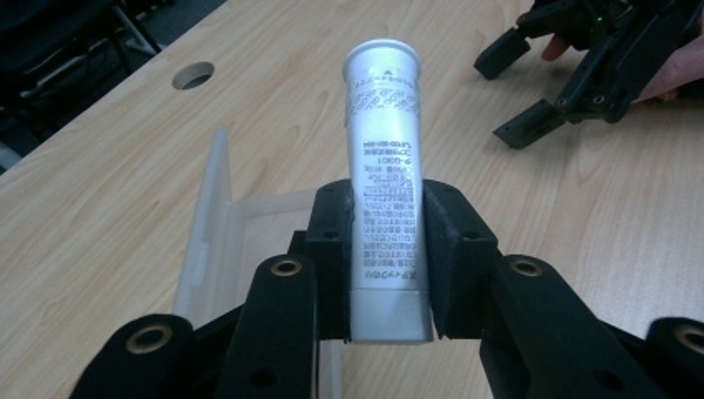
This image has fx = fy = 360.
the small white tube at pixel [389, 310] distance to camera:
8.3 centimeters
grip width for the small white tube at pixel [389, 310]:
1.8 centimeters
